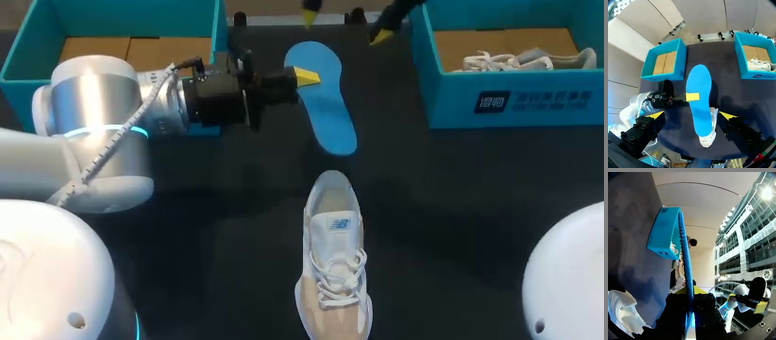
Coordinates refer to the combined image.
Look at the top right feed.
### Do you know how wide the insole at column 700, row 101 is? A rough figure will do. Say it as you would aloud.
Seven centimetres

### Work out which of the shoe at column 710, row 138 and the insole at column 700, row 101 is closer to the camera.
The insole

